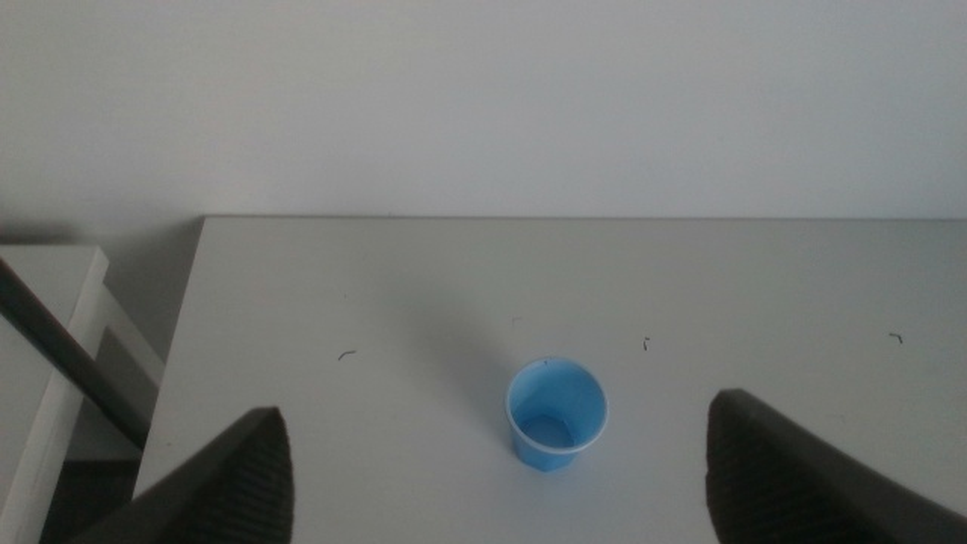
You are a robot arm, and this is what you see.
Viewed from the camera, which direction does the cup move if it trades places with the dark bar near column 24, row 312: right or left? Left
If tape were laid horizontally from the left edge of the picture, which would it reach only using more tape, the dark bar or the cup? The cup
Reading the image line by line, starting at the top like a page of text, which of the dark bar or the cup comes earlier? The dark bar
